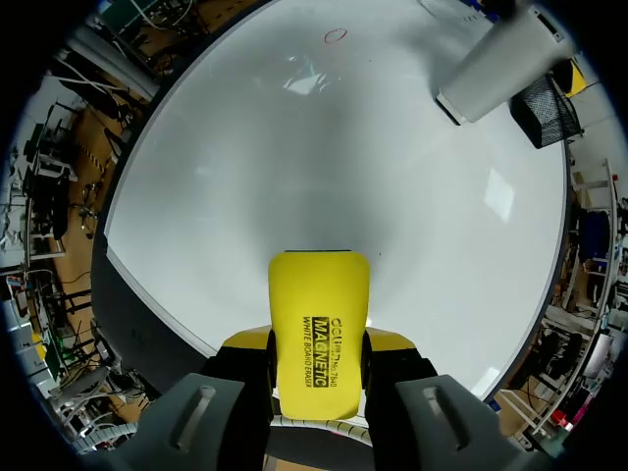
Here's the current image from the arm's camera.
Question: the camera and the eraser at (319, 325) more than 4 cm apart? (Y/N)
Answer: Y.

Question: What's the distance to the point at (487, 174) from the camera position?
Answer: 15.2 cm.

Question: Which is closest to the camera between the point at (445, 213) and the point at (400, 353)?
Answer: The point at (400, 353).

Question: how far away is the point at (335, 329) from the camera in this shot
Answer: 8.7 cm.

Question: the depth at the point at (331, 141)?
Answer: 15.7 cm.

Question: Quick sanity check: the point at (306, 241) more than 8 cm out from the camera? (Y/N)
Answer: Y.

Question: The point at (179, 269) is how far from the camera?
Answer: 16.4 cm.

